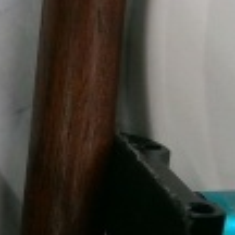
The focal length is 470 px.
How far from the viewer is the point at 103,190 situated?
87 millimetres

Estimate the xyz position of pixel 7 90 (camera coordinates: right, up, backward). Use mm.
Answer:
(-25, 6, -107)

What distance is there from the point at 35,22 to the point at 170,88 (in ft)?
0.111

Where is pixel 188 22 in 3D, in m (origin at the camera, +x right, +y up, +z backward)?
(0.013, 0.019, -0.106)

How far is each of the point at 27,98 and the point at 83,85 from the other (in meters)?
0.020

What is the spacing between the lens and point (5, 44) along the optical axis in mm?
108

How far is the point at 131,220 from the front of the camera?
81 millimetres

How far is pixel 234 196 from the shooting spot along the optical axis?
0.082 meters

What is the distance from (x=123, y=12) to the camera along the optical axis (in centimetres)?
10.4

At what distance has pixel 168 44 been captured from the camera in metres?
0.104

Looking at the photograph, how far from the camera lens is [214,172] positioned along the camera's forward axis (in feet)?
0.338

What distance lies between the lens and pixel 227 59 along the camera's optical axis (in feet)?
0.350

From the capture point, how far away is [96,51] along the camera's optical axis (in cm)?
9.8

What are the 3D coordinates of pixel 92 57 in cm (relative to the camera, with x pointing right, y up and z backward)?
(-0.5, 1.2, -9.7)
